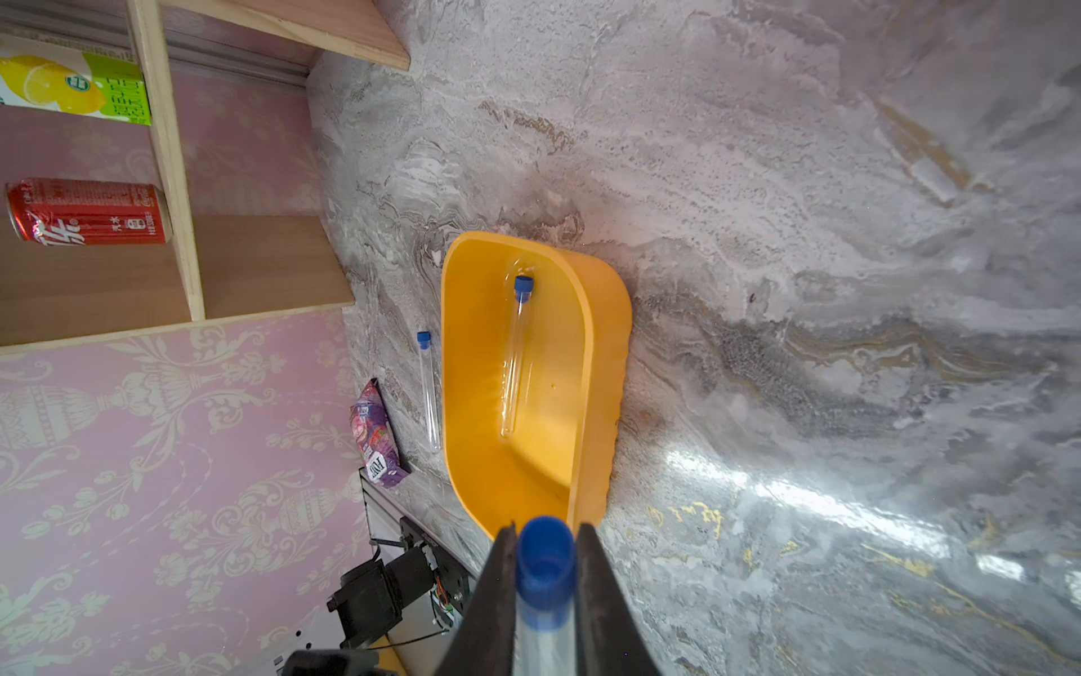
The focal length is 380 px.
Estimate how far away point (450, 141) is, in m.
0.393
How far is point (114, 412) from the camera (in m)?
0.569
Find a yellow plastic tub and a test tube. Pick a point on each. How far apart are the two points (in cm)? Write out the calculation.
Yellow plastic tub: at (542, 470), depth ~ 36.9 cm
Test tube: at (523, 283), depth ~ 32.6 cm
Gap across the image ~ 16.6 cm
Depth gap = 36.9 - 32.6 = 4.3 cm
Distance = sqrt(gap across the image**2 + depth gap**2) = sqrt(16.6**2 + 4.3**2) = 17.1 cm
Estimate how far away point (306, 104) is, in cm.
71.0
